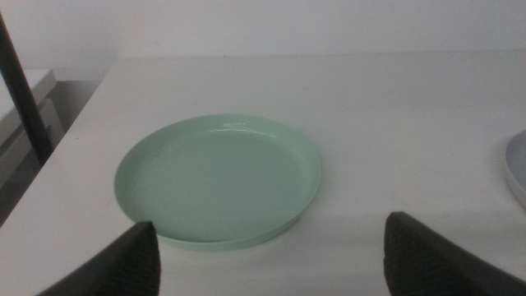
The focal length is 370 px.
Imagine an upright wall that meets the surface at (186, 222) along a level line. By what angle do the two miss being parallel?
90 deg
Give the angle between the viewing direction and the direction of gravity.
56 deg
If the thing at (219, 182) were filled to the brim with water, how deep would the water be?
1.5 cm
